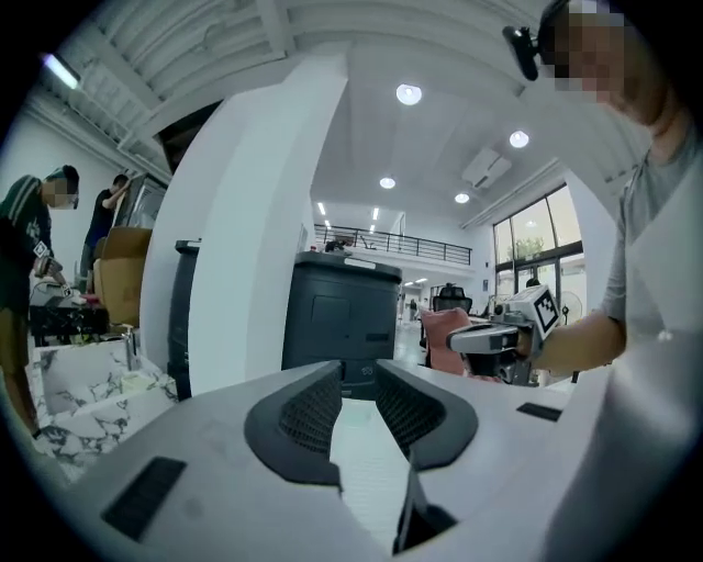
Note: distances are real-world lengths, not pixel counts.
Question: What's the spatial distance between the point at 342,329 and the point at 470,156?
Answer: 607 centimeters

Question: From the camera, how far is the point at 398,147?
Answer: 429 centimeters

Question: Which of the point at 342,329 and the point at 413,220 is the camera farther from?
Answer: the point at 413,220

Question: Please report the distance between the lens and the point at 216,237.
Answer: 37 centimeters

